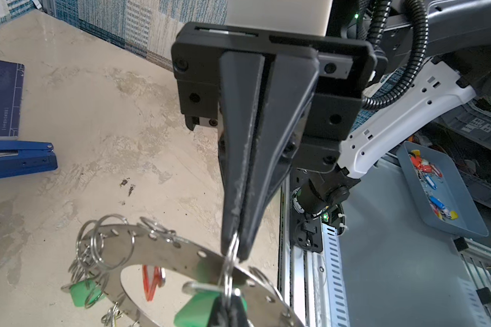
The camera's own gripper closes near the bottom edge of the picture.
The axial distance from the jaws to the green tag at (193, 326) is 1.2 cm.
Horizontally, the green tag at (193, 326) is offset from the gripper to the left.
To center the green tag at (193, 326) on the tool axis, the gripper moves 1.4 cm left and 2.8 cm down.
